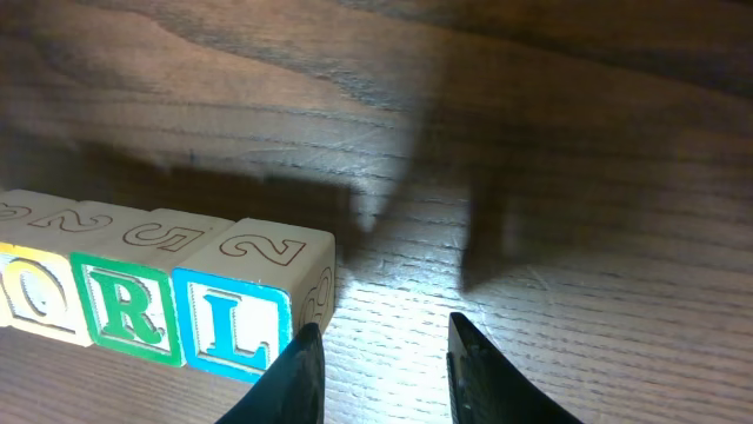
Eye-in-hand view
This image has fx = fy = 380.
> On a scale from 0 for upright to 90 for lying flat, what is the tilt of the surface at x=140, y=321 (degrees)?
Around 87°
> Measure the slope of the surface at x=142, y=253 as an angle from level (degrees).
Around 88°
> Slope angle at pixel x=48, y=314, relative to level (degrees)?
Around 1°
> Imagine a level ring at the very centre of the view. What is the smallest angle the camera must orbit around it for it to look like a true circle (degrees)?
Around 25°
